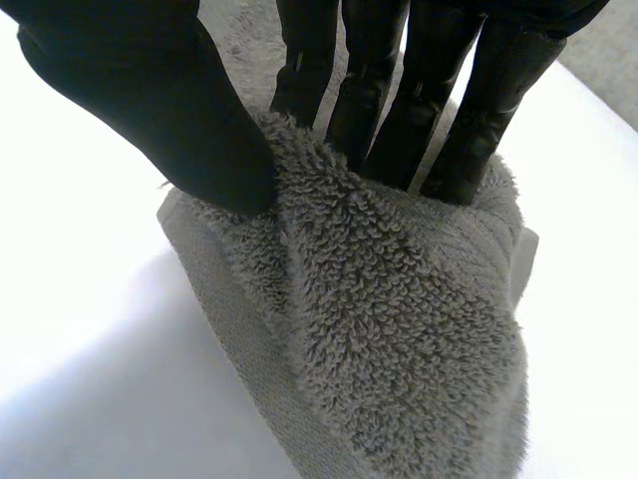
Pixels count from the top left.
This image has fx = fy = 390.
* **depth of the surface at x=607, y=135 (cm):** 51.4
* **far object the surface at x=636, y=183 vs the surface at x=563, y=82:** surface at x=563, y=82
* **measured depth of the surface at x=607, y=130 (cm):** 52.4
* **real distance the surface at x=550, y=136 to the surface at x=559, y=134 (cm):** 2.2
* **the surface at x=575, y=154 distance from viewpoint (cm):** 45.2
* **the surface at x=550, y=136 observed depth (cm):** 45.3
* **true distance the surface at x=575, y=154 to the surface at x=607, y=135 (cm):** 11.1
